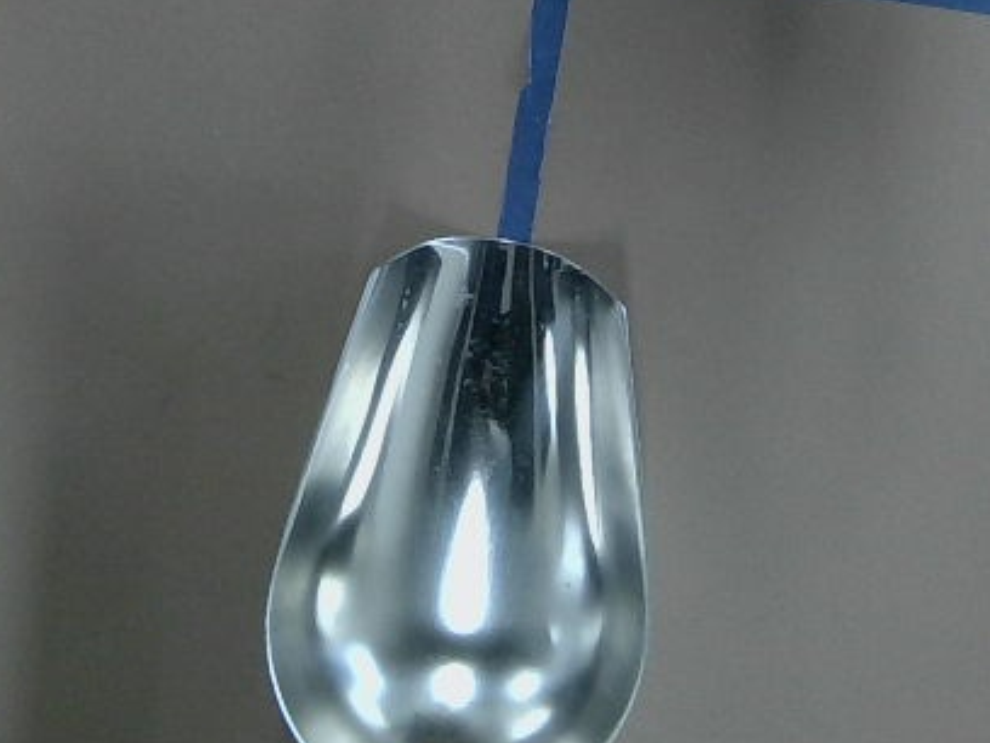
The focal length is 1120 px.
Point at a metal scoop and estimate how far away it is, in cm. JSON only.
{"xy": [459, 588], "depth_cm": 29.5}
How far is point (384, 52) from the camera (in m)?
0.323
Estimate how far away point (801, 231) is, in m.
0.323
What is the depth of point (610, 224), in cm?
32.3
